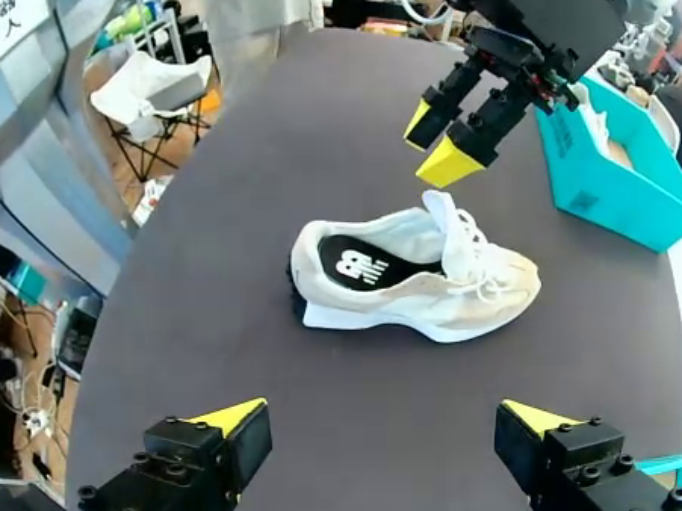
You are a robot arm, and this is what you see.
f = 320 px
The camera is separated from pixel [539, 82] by 14 centimetres.
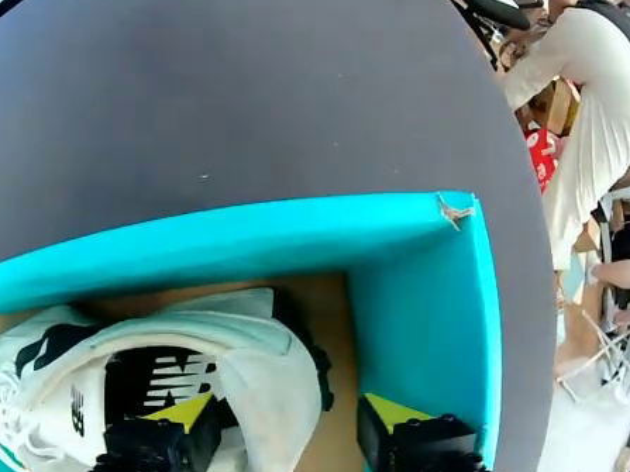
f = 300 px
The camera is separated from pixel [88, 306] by 17 centimetres.
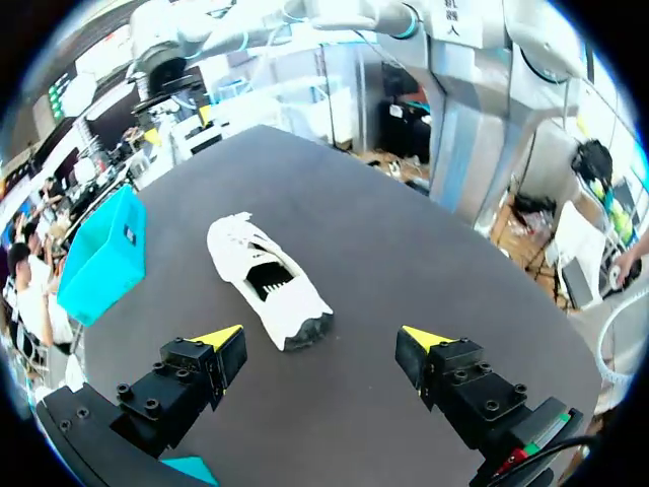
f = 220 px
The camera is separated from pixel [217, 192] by 56 centimetres.
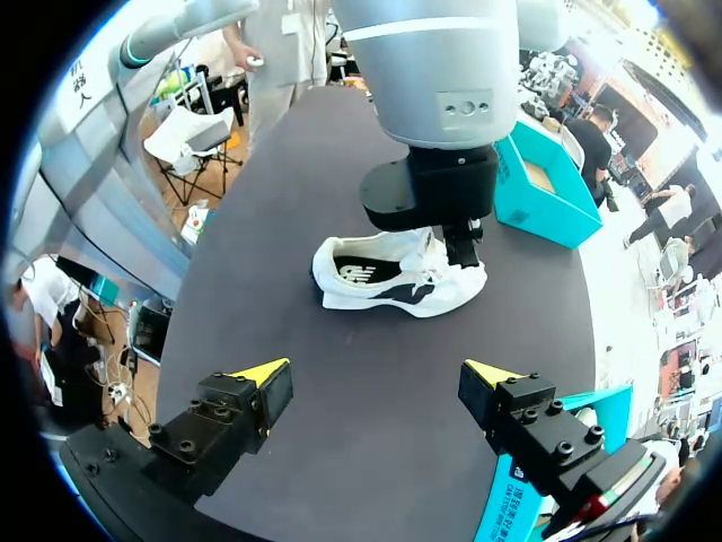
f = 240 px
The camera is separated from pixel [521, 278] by 46 centimetres.
